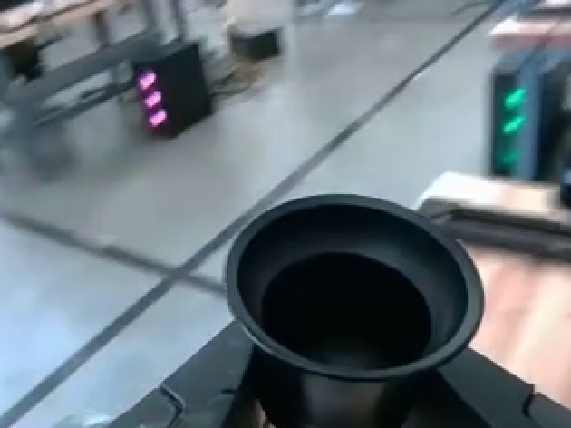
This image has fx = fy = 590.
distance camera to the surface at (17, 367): 214.2 cm
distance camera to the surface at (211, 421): 6.6 cm
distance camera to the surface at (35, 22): 324.4 cm
